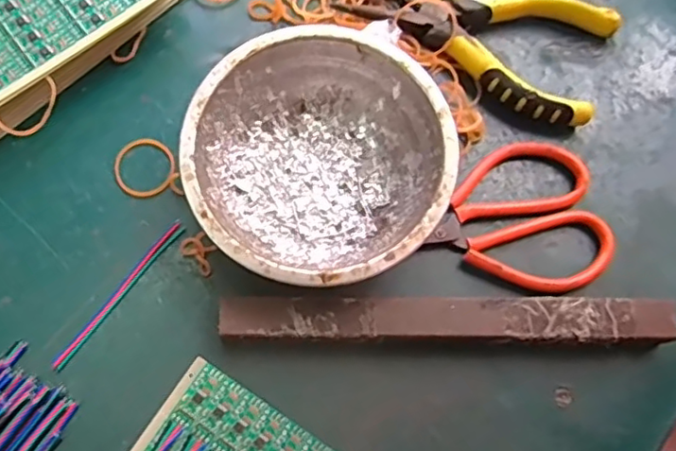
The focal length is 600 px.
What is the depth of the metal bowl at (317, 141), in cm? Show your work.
Edges: (178, 155), (459, 155)
Physical size ≈ 14.1 cm
Apparent size = 459 − 178 = 281 px
Depth = focal length × physical size / apparent size = 600 × 14.1 / 281 = 30.1 cm
